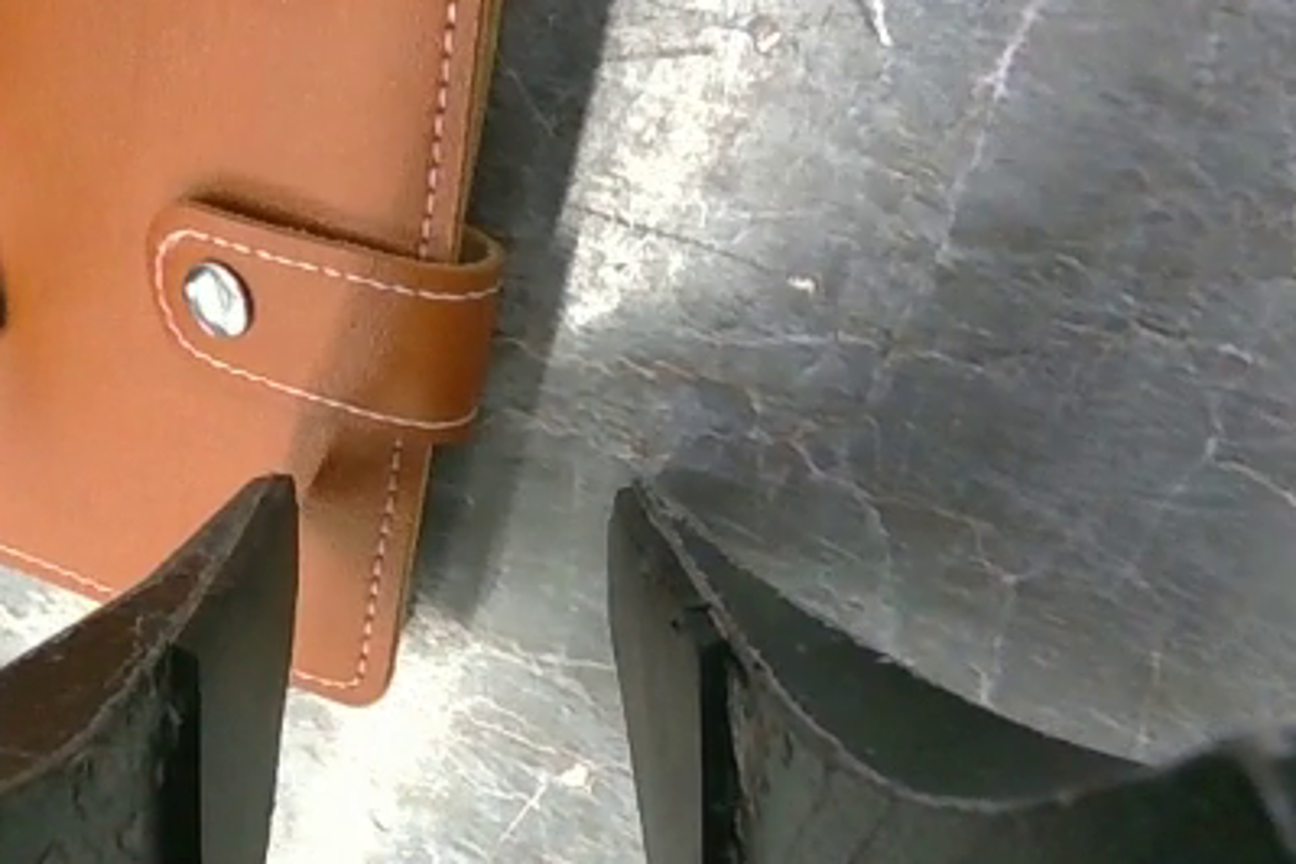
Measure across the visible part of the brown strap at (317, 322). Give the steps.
True span: about 4.0 cm
Endpoints: (160, 306), (489, 340)
Span in the image = sqrt((489 - 160)^2 + (340 - 306)^2) = 331 px
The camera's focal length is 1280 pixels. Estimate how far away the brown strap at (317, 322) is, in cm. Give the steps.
Distance = focal length * true span / span in the image = 1280 * 4.0 / 331 = 15.5 cm
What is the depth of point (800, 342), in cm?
13.8
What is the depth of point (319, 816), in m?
0.193
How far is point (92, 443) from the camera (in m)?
0.170
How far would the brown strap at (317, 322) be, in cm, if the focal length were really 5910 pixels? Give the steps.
Distance = focal length * true span / span in the image = 5910 * 4.0 / 331 = 71.4 cm
